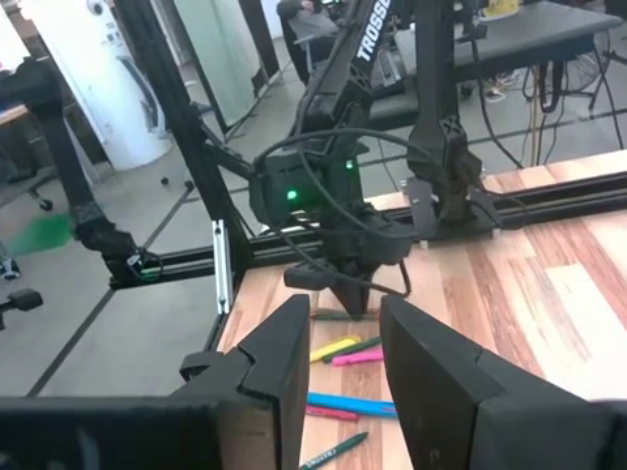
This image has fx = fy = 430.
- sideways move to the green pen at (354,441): 0.039 m to the right
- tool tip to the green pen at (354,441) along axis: 0.231 m
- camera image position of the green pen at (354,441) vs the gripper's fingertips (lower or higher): lower
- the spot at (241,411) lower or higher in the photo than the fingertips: lower
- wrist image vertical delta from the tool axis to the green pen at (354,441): 0.286 m down
